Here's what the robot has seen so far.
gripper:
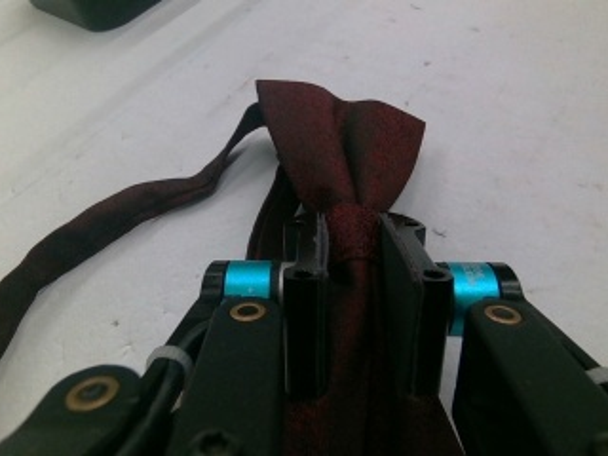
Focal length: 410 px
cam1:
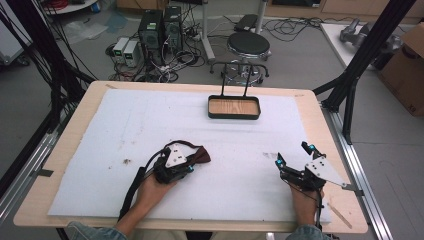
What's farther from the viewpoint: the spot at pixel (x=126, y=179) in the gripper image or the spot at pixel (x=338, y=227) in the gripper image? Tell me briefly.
The spot at pixel (x=126, y=179) in the gripper image is deeper.
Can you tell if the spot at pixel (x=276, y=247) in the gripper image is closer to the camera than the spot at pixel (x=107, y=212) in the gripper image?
yes
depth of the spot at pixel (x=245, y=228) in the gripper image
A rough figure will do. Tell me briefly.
The camera is 14 centimetres from the spot at pixel (x=245, y=228) in the gripper image.
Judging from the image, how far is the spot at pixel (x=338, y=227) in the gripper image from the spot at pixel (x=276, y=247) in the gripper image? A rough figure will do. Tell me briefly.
Best guess: 3 centimetres.
